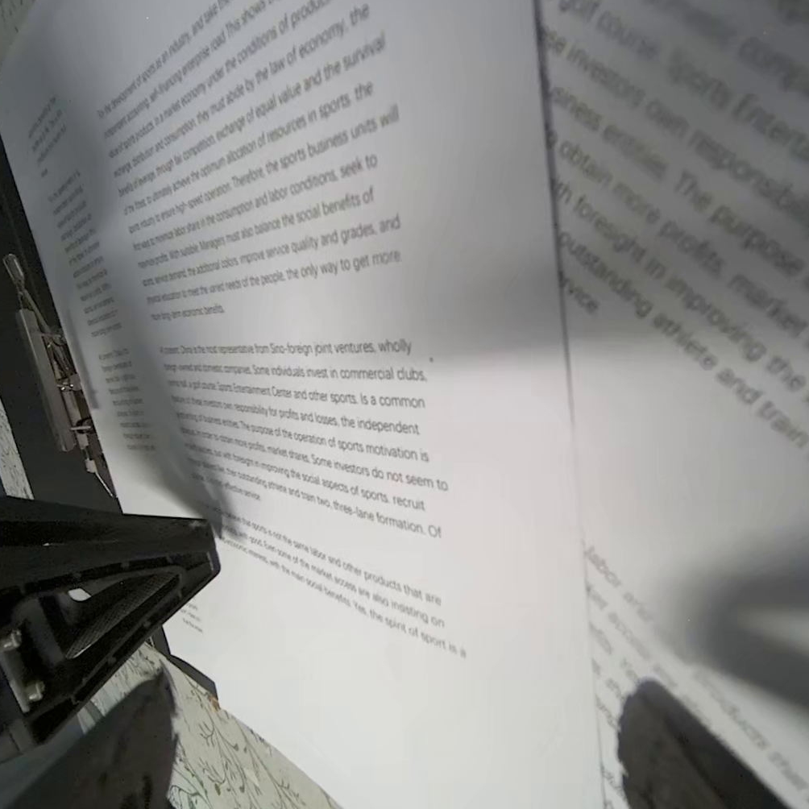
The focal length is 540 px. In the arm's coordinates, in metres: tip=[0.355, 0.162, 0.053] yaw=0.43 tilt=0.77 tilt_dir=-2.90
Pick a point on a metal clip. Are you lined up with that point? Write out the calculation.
Metal clip: pixel (47, 368)
Going straight down, the gripper lands at: (524, 593)
Gap right in the image ≈ -0.330 m
Gap up in the image ≈ -0.014 m (measured parallel to the ground, though from here the point appears above the landing spot)
Image right, in the arm's axes = (cos(yaw), sin(yaw)) = (cos(0.43), sin(0.43)) = (0.909, 0.417)
Image up, in the arm's axes = (-sin(yaw), cos(yaw)) = (-0.417, 0.909)
Move = gap right * image right + gap up * image up = -0.330 * (0.909, 0.417) + (-0.014) * (-0.417, 0.909) = (-0.294, -0.150) m
Goal = tip + move = (0.355, 0.162) + (-0.294, -0.150) = (0.061, 0.012) m
Length of the move = sqrt((-0.294)^2 + (-0.150)^2) = 0.330 m
Lined up (within 0.02 m)? 0.330 >= 0.02, so no
